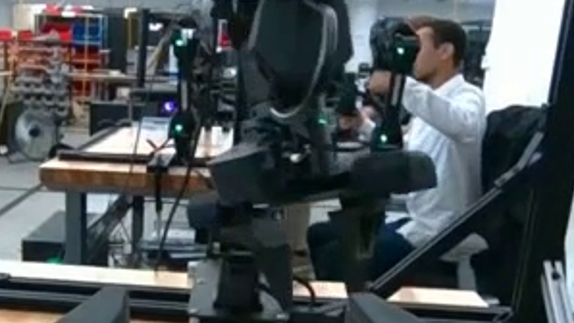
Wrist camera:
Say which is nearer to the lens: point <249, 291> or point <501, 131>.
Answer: Point <249, 291>.
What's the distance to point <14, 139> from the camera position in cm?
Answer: 588.2 cm.
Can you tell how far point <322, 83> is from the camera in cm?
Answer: 43.1 cm.
